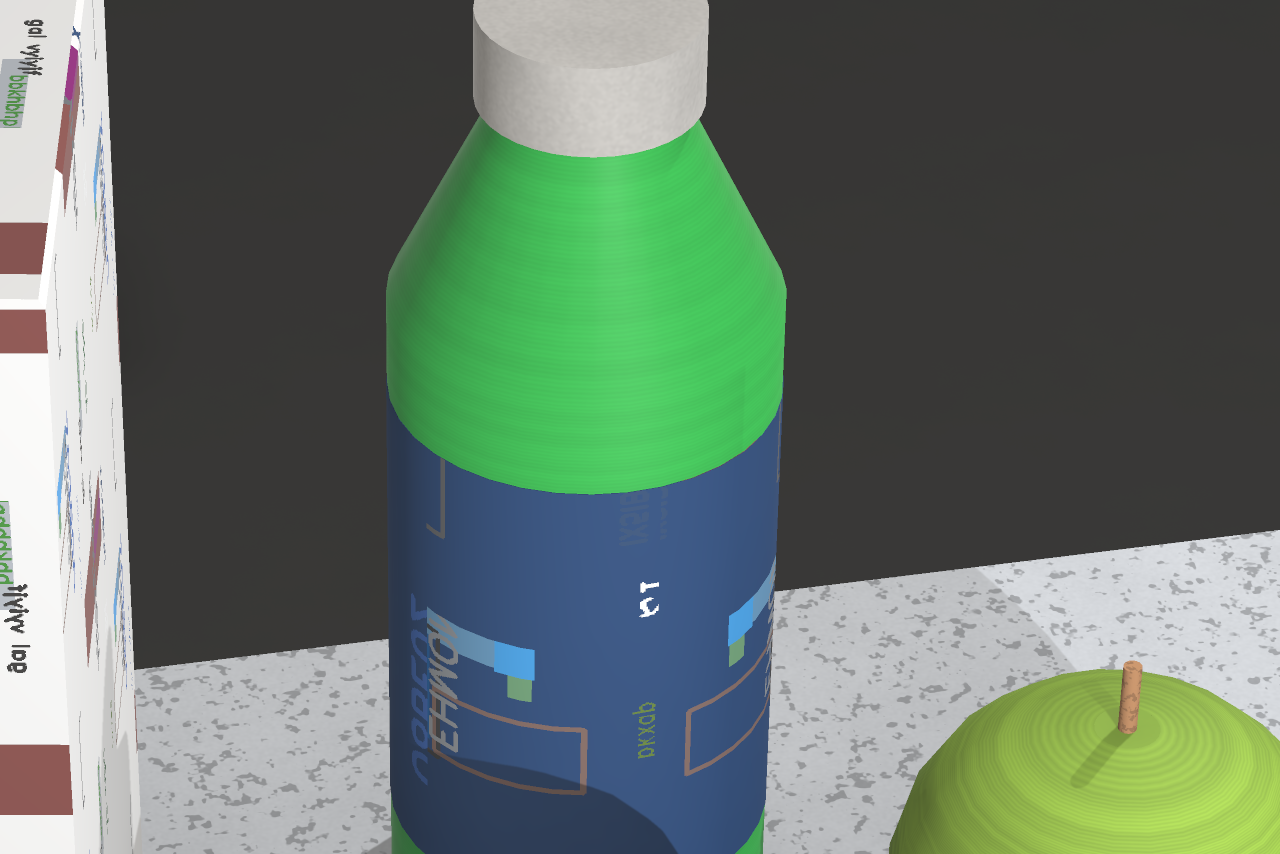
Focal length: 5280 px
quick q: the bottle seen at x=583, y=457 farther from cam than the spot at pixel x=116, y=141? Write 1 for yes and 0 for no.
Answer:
0
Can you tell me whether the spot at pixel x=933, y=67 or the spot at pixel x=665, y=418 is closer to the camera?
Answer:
the spot at pixel x=665, y=418
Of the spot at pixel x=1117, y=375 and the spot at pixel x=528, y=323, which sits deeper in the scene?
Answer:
the spot at pixel x=1117, y=375
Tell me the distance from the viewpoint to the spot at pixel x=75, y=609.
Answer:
about 0.612 m
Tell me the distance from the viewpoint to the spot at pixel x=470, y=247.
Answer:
about 0.676 m
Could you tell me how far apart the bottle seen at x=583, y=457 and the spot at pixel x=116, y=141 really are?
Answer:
about 1.846 m
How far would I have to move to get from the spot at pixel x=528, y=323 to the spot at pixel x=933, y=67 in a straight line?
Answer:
about 1.914 m
